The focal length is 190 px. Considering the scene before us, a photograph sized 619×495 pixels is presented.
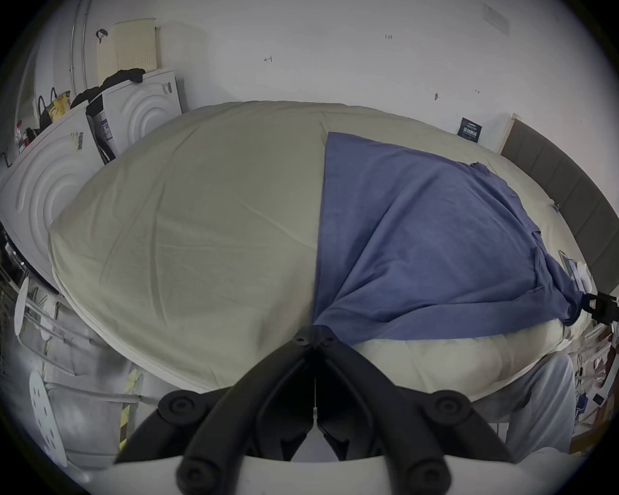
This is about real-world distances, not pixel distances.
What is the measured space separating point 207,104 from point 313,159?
1157 mm

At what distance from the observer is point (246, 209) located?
30.3 cm

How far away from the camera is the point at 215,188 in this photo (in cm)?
33.7

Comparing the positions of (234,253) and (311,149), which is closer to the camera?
(234,253)

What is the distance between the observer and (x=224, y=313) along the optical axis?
0.20 metres

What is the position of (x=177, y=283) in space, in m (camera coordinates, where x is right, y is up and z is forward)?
(-0.176, -0.048, 0.216)

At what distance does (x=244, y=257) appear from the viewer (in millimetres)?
246

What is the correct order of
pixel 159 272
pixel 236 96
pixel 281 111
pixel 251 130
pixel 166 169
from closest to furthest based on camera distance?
pixel 159 272 → pixel 166 169 → pixel 251 130 → pixel 281 111 → pixel 236 96

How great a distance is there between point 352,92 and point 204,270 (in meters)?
1.15

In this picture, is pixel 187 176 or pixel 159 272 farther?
pixel 187 176

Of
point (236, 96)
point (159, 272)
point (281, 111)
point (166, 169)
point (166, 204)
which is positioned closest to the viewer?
point (159, 272)

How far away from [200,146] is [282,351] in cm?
60.7

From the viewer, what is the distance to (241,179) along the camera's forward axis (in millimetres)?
358

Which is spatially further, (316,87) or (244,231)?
(316,87)

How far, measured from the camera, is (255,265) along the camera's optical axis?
240mm

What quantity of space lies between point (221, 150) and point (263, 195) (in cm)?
26.3

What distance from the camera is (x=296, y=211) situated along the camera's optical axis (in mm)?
305

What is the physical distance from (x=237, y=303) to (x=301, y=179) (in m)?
0.26

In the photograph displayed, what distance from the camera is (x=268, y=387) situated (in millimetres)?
57

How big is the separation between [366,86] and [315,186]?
0.95 metres

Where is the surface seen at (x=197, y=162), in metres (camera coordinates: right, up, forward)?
(-0.286, 0.214, 0.402)

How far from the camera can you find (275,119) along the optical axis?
2.107ft

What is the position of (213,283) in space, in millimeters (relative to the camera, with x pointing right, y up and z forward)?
(-121, -46, 221)
